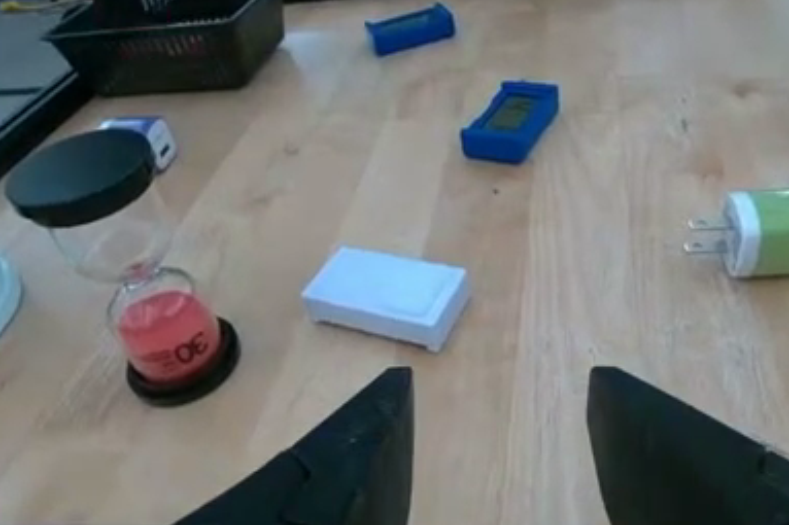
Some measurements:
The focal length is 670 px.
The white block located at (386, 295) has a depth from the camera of 0.266 m.
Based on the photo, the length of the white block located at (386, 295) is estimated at 0.062 m.
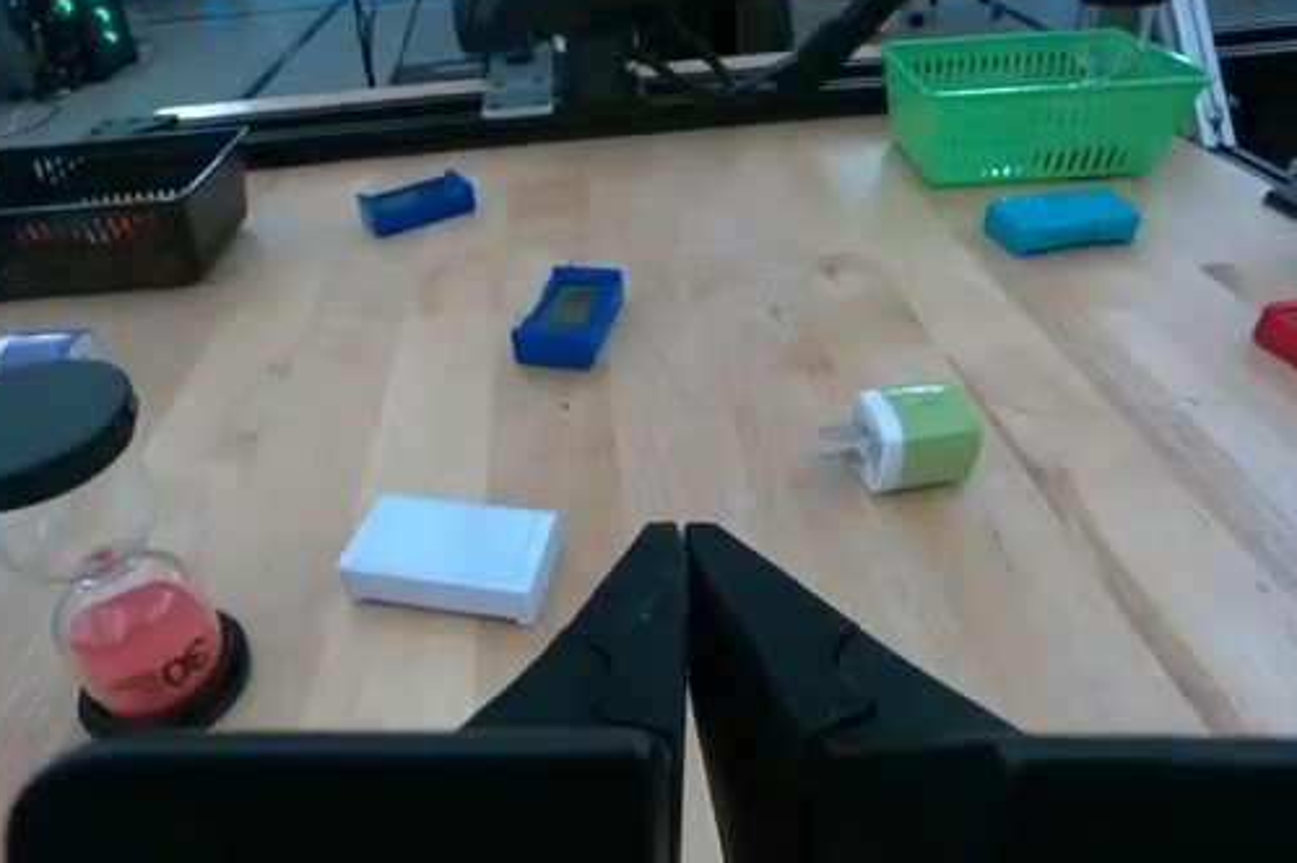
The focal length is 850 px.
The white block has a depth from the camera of 0.254 m.
